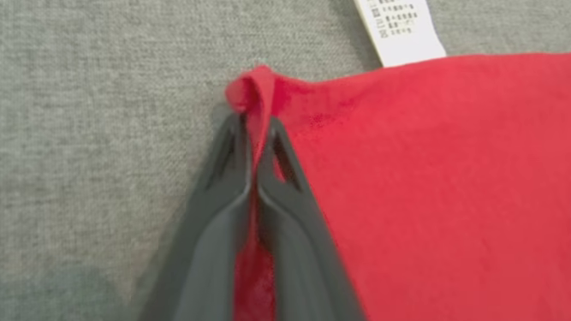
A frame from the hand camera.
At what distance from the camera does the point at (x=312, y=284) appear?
6.7 cm
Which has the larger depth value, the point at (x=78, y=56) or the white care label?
the white care label
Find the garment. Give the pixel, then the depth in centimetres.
(x=532, y=223), 12.4 cm
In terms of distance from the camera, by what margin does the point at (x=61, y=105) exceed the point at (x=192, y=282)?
2.0 cm
